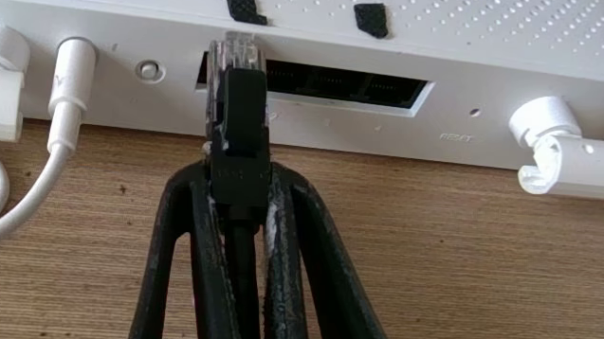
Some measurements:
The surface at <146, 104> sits 14.4 cm from the camera.
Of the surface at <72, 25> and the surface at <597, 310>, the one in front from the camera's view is the surface at <72, 25>.
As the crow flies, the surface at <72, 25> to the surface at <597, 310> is 13.7 cm.
